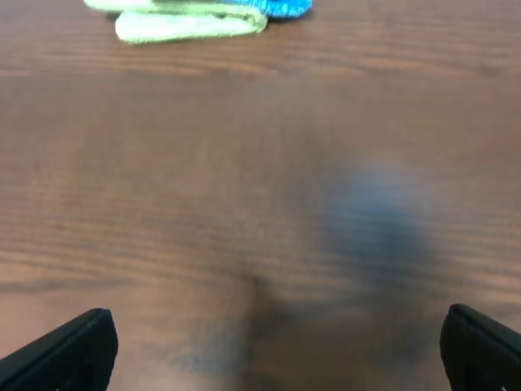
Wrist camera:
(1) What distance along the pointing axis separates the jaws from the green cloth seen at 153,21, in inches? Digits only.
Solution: 10.8
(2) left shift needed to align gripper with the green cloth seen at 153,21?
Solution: Yep.
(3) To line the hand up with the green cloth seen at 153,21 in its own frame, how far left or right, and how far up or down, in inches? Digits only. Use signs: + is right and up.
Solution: -4.1, 2.9
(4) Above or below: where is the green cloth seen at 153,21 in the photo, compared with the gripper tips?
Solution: Above.
